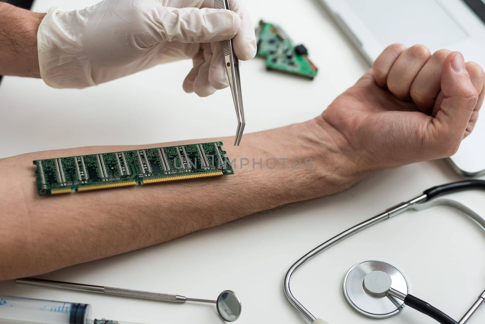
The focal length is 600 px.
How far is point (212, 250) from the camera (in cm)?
42.3
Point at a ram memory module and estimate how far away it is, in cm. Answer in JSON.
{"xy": [131, 168], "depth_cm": 41.1}
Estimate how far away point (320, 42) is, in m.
0.580
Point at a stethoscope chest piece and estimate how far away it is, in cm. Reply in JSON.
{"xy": [374, 288], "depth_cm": 39.9}
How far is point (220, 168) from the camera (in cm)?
43.0
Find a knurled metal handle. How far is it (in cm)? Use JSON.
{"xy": [142, 294], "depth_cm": 39.1}
